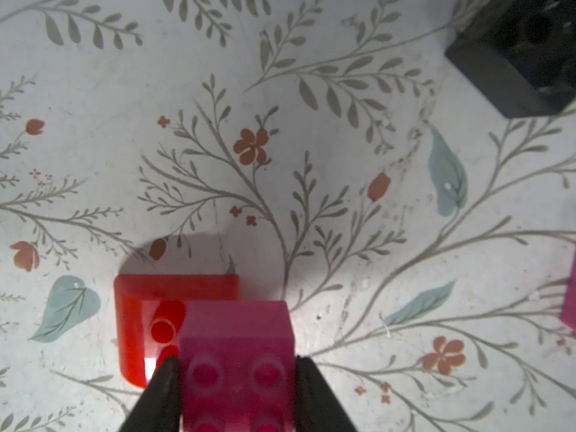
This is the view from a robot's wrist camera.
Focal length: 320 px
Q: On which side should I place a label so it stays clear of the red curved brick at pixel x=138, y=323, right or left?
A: Right.
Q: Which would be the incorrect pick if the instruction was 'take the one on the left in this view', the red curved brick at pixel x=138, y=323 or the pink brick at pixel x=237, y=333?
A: The pink brick.
